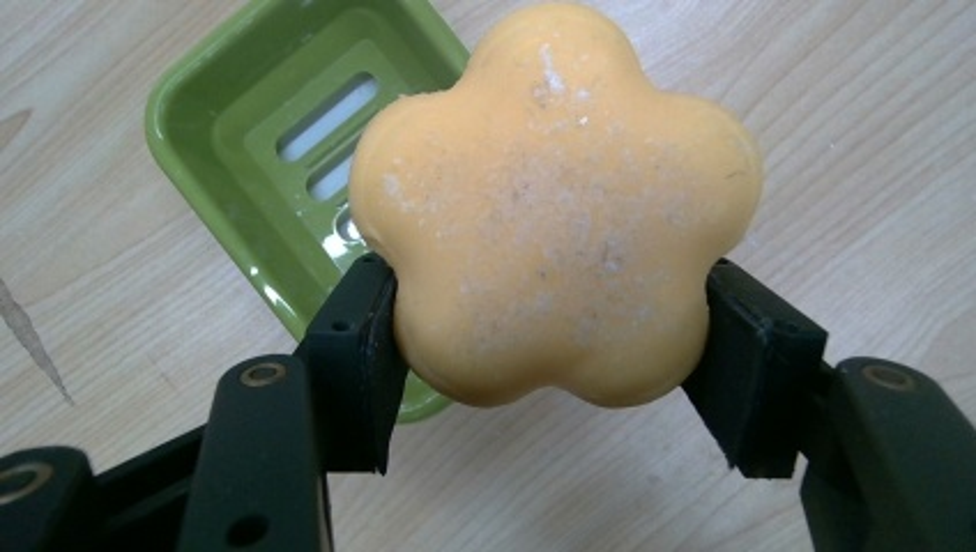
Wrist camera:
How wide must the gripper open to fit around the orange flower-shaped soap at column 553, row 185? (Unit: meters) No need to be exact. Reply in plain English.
The physical width of the orange flower-shaped soap at column 553, row 185 comes out to 0.06 m.
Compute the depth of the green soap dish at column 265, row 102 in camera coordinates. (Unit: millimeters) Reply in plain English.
The range from the camera to the green soap dish at column 265, row 102 is 173 mm.
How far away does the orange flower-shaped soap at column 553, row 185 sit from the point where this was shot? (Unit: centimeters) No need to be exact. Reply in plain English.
The orange flower-shaped soap at column 553, row 185 sits 7 cm from the camera.
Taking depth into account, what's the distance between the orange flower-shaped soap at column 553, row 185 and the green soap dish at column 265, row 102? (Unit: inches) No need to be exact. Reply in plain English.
The estimated distance from the green soap dish at column 265, row 102 to the orange flower-shaped soap at column 553, row 185 is 6 in.
